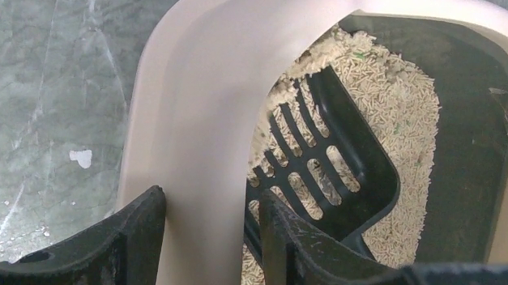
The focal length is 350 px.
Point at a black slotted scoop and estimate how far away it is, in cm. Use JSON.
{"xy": [363, 206], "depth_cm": 22.3}
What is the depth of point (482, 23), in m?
0.160
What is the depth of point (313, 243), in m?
0.086
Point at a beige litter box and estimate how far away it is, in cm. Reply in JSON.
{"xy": [229, 37], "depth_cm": 13.1}
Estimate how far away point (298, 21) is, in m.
0.116
